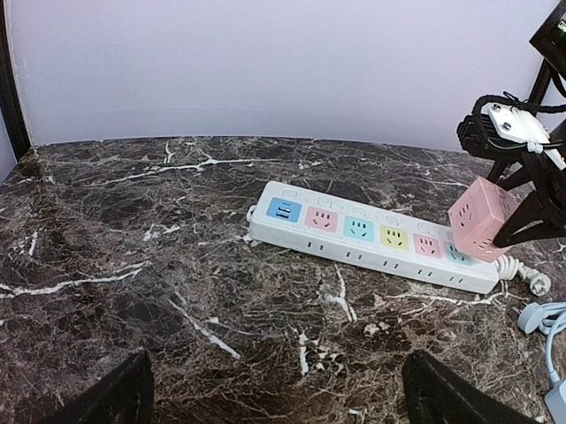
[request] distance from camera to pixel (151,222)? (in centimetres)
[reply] The camera is 33.1 centimetres from pixel (151,222).
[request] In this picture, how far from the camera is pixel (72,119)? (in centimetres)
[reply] Pixel (72,119) sits about 45.4 centimetres away.
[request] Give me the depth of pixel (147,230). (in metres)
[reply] The depth is 0.321 metres.
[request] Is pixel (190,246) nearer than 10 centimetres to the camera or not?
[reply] nope
